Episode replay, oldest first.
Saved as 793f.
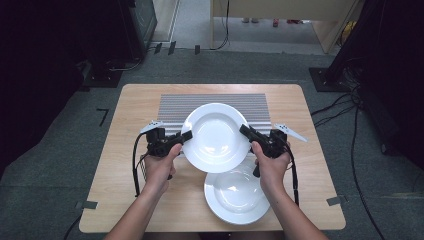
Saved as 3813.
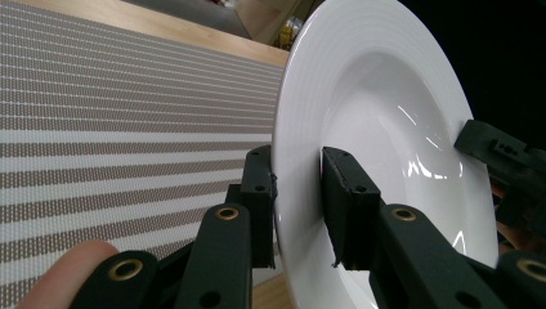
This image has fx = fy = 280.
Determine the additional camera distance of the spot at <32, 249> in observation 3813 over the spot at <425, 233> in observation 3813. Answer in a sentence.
The depth gap between the spot at <425, 233> in observation 3813 and the farther spot at <32, 249> in observation 3813 is 97 millimeters.
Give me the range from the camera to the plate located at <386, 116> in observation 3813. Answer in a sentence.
The camera sees the plate located at <386, 116> in observation 3813 at a depth of 183 millimeters.
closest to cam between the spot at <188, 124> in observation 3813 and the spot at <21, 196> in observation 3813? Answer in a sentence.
Comparing the spot at <188, 124> in observation 3813 with the spot at <21, 196> in observation 3813, the nearer to the camera is the spot at <21, 196> in observation 3813.
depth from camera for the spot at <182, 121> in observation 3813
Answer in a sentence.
The camera sees the spot at <182, 121> in observation 3813 at a depth of 282 millimeters.
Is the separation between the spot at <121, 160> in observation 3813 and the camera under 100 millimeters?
No.
